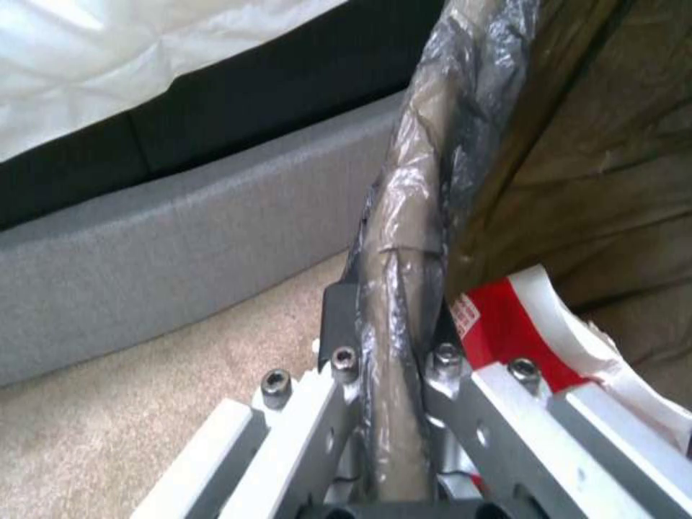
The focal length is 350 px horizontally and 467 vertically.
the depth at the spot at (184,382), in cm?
49.8 cm.
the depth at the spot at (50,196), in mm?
390 mm.
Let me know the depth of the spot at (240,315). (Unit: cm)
56.1 cm.
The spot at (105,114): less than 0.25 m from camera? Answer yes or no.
No.
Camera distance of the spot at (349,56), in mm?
469 mm.
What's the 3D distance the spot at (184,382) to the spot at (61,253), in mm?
194 mm.
